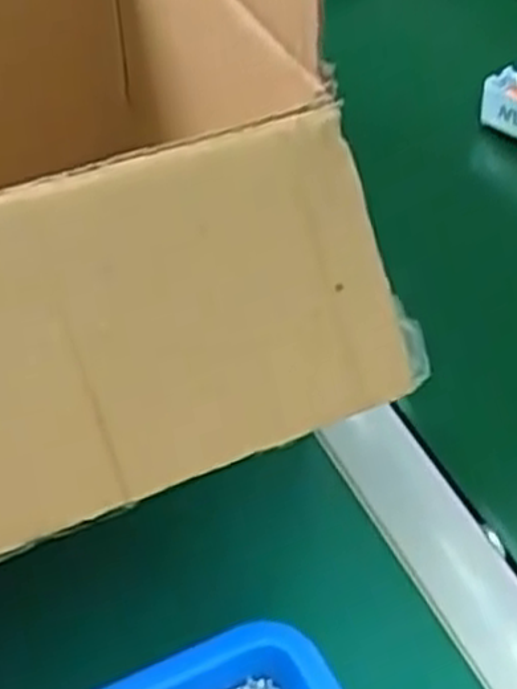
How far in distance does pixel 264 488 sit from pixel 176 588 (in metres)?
0.06

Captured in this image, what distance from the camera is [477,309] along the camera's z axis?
2.402ft

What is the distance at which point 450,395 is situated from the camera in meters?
0.79

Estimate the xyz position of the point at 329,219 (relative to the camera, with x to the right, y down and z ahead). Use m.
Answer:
(0.025, -0.044, 0.365)

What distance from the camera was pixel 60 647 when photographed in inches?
16.37

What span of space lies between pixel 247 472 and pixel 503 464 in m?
0.50

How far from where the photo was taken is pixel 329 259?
14.38 inches

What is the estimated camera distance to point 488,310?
734 millimetres

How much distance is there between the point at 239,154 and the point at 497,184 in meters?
0.37

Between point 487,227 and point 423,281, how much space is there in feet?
0.18

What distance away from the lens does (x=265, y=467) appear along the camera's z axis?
41.2 centimetres

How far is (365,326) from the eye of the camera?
0.37 meters

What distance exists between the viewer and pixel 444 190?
68.5cm

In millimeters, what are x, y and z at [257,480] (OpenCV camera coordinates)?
(0, 56, 415)

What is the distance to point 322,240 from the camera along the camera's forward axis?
365 millimetres

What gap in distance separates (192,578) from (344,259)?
0.493 feet

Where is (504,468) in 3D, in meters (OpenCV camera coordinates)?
(0.212, 0.106, 0.863)
